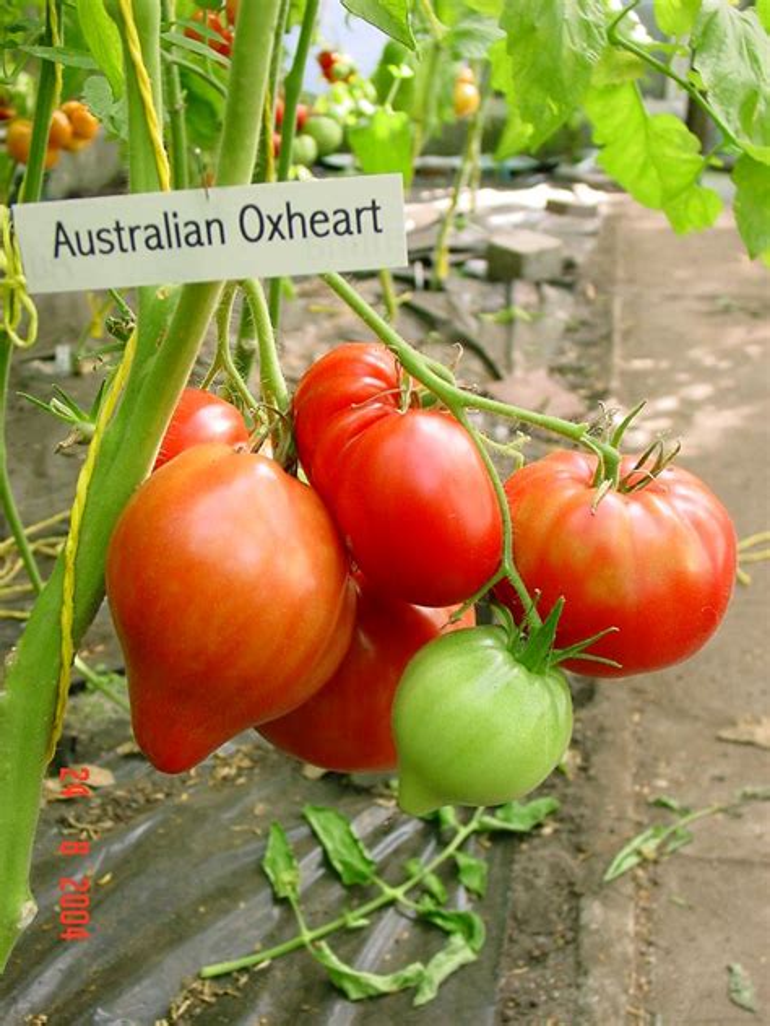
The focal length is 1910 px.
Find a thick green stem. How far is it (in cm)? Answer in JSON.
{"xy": [458, 394], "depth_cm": 68.2}
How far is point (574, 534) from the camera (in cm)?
69.6
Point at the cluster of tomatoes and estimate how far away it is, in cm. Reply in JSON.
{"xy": [395, 587], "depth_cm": 69.6}
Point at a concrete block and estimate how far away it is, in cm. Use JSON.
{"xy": [525, 256], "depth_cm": 360.7}
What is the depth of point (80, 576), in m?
0.692
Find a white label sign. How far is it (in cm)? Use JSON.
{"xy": [211, 233], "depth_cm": 62.8}
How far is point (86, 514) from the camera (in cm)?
68.9
